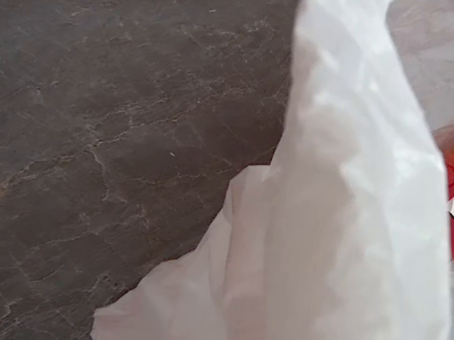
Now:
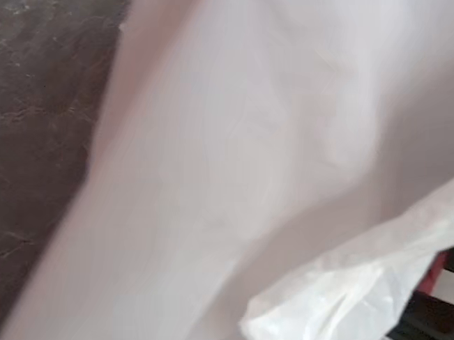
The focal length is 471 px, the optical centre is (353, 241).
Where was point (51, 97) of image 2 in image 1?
[262, 85]
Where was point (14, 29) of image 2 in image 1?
[247, 40]
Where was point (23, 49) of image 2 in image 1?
[250, 53]
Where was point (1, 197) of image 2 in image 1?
[222, 136]
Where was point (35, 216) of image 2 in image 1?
[241, 154]
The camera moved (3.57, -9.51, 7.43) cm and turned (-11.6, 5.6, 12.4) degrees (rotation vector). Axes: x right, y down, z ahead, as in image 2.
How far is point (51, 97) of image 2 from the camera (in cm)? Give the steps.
Match in image 1: (262, 85)
Lens distortion: small, but non-square pixels can throw off triangulation
Depth ≈ 28.5 cm
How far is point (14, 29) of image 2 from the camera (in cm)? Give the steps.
Match in image 1: (247, 40)
Lens distortion: small, but non-square pixels can throw off triangulation
Depth ≈ 29.5 cm
